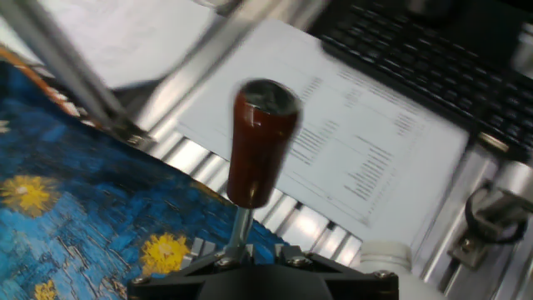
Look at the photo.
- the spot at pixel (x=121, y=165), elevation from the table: 0.0 cm
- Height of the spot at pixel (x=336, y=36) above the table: 2.1 cm
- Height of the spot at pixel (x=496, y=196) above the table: 7.2 cm
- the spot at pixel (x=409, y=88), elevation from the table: 1.9 cm
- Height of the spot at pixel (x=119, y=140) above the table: 2.1 cm
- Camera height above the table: 39.5 cm
